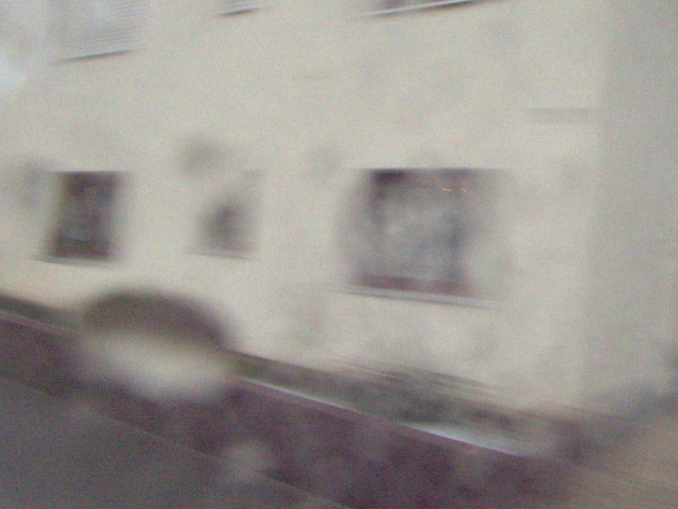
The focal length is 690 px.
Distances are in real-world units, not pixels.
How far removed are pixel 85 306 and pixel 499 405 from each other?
5.60 metres

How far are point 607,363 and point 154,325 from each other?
504 cm

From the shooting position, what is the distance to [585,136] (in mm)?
5293

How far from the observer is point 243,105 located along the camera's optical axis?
7.53m

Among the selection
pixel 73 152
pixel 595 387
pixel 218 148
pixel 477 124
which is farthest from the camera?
pixel 73 152

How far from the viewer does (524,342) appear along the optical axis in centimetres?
549

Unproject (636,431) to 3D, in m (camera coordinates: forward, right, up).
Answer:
(6.14, 2.77, -1.58)

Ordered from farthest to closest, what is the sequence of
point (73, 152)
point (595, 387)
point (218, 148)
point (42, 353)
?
point (73, 152) > point (218, 148) > point (42, 353) > point (595, 387)

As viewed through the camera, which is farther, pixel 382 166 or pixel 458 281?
pixel 382 166

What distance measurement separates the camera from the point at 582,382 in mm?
5179

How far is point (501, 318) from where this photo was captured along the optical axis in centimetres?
564

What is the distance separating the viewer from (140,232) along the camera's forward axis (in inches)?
331

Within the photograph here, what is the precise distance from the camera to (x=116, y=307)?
7206mm

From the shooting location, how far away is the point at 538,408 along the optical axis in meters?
5.36

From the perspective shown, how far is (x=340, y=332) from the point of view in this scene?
6570 millimetres

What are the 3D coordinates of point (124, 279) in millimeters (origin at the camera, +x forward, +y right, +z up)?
(8532, -2527, -295)

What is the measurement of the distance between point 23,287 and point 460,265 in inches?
252

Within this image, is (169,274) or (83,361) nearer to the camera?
(83,361)

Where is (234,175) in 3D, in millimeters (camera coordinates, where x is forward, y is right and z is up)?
(7709, -1114, 822)

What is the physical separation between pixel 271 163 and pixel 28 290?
4.40 metres

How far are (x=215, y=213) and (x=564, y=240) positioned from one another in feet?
13.3

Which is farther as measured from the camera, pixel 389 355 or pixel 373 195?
pixel 373 195

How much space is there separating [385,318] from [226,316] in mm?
2023
